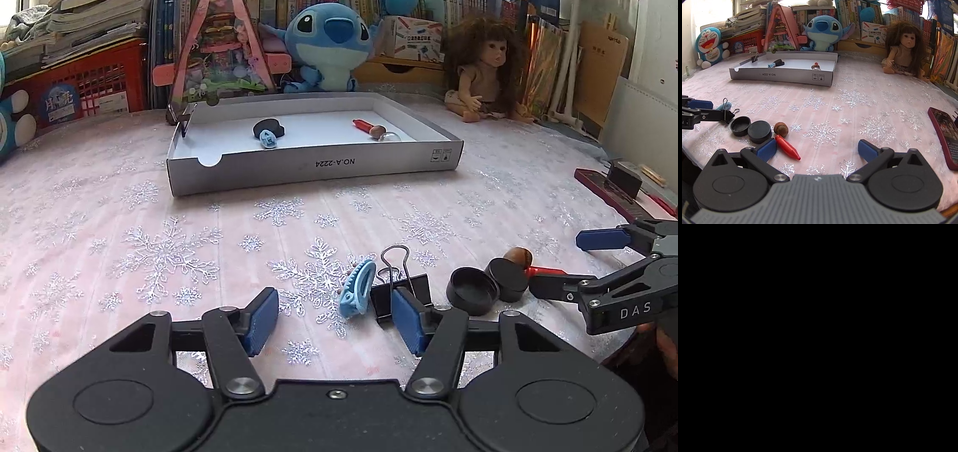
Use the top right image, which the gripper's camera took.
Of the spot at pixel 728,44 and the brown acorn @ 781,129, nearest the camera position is the brown acorn @ 781,129.
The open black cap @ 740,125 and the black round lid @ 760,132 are 1.7 inches apart.
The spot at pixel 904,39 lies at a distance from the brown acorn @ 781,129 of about 20.1 inches.
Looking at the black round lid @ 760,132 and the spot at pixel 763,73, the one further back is the spot at pixel 763,73.
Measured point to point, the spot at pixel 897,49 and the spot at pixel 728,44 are 35.4 inches apart.
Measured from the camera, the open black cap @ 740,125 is 6.6 inches away.
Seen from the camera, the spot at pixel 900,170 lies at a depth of 2.1 inches.
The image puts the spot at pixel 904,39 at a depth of 13.7 inches.
